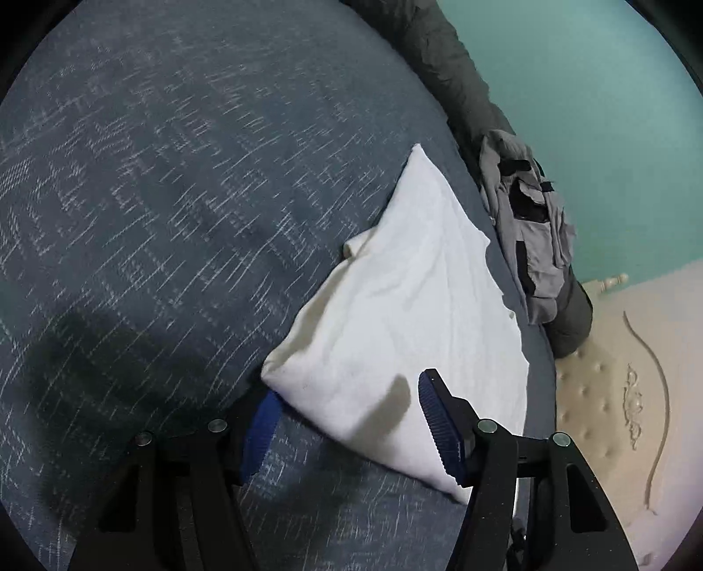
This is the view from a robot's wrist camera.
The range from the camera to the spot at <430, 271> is 19.1 cm.
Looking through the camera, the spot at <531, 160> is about 56.4 cm away.
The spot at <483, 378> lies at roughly 23.8 cm from the camera.
